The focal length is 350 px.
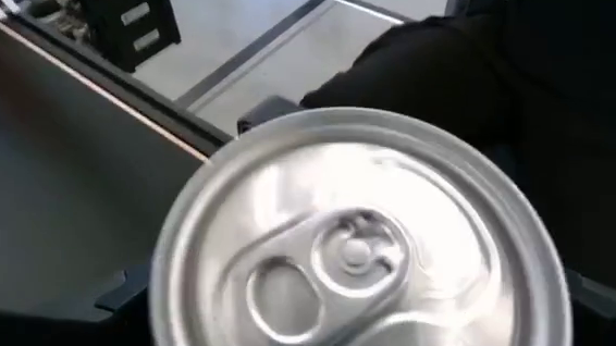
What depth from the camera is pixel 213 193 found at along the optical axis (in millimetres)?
74

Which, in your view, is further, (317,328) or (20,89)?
(20,89)

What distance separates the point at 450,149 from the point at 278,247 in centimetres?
4.1

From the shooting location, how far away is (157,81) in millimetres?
1600

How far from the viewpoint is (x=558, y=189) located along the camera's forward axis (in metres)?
0.45

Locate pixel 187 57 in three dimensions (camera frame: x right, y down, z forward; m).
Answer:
(-0.580, -0.558, 1.710)

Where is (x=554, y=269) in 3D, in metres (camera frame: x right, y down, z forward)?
(0.045, 0.017, 0.063)

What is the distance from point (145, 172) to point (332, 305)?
0.18 meters

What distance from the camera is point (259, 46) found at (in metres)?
1.75

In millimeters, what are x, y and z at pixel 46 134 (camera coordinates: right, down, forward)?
(-169, -25, 225)

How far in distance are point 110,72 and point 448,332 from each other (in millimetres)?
281

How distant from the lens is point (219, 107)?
1496 mm

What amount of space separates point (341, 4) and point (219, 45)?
718 mm

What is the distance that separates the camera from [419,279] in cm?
6.7

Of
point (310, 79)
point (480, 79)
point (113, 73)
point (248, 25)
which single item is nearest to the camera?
point (113, 73)

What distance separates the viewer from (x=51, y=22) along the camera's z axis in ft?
1.44

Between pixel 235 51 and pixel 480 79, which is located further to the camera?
pixel 235 51

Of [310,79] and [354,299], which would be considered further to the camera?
[310,79]

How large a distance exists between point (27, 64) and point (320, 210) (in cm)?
30.4

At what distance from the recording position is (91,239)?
181mm

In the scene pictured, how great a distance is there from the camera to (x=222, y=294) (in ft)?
0.23

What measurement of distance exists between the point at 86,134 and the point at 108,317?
208mm

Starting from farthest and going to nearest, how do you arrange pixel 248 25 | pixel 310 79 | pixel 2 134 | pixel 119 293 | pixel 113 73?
1. pixel 248 25
2. pixel 310 79
3. pixel 113 73
4. pixel 2 134
5. pixel 119 293
